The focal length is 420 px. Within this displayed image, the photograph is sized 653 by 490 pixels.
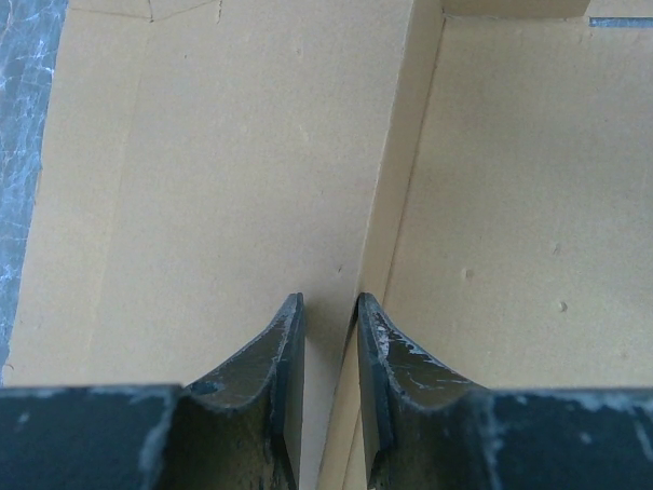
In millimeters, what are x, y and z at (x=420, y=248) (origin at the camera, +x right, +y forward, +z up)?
(41, 183, -2)

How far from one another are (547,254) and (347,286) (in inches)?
3.24

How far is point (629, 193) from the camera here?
0.510 ft

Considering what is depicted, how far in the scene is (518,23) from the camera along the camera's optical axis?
0.574 feet

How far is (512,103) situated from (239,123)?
0.115 meters

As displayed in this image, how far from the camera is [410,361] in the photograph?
0.288 ft

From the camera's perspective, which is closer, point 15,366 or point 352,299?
point 352,299

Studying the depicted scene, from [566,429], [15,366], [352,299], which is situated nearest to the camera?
[566,429]

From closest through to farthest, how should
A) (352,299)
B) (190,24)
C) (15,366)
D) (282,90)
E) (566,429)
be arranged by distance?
1. (566,429)
2. (352,299)
3. (282,90)
4. (190,24)
5. (15,366)

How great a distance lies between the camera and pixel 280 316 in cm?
12.0

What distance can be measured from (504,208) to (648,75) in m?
0.071

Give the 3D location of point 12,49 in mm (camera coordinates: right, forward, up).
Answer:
(-218, 295, 136)

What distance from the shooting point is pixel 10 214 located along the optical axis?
28.4 centimetres

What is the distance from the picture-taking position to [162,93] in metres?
0.204

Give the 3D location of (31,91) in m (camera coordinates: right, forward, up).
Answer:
(-0.198, 0.285, 0.104)

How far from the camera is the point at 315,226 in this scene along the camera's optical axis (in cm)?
15.9

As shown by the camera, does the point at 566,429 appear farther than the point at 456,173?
No

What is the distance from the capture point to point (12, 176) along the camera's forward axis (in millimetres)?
286

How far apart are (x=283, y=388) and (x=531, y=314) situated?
129 mm

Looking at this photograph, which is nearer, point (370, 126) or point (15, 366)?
point (370, 126)

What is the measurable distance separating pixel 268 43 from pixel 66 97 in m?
0.126

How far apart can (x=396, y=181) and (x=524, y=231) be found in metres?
0.055

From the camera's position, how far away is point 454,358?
0.176 m
